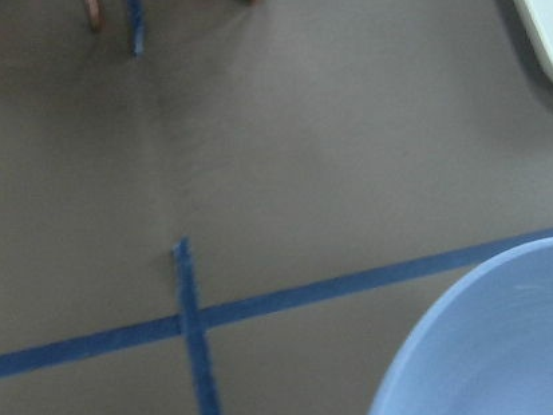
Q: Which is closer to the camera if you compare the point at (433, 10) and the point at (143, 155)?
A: The point at (143, 155)
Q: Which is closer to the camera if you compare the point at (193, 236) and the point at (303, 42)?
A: The point at (193, 236)
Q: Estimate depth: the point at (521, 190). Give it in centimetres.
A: 37.1 cm
